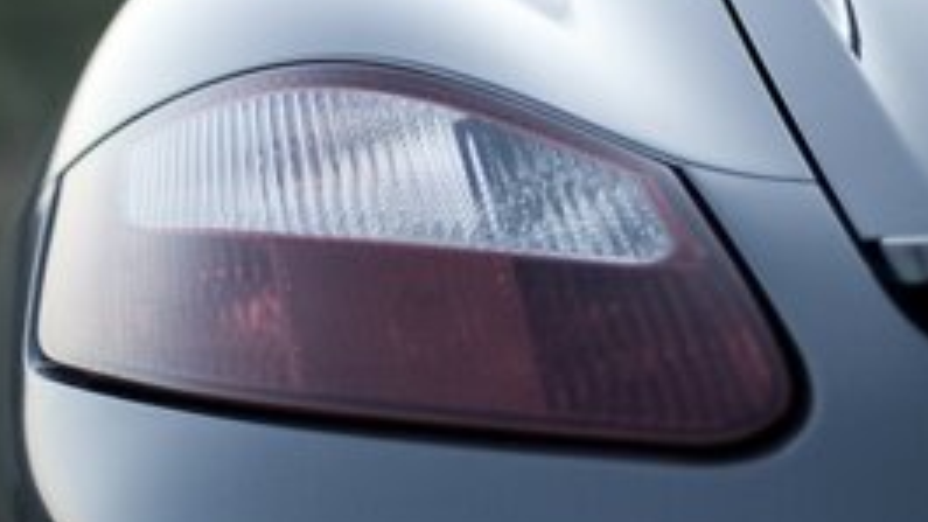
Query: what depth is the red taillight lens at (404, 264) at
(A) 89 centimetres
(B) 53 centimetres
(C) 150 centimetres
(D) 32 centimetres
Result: (C) 150 centimetres
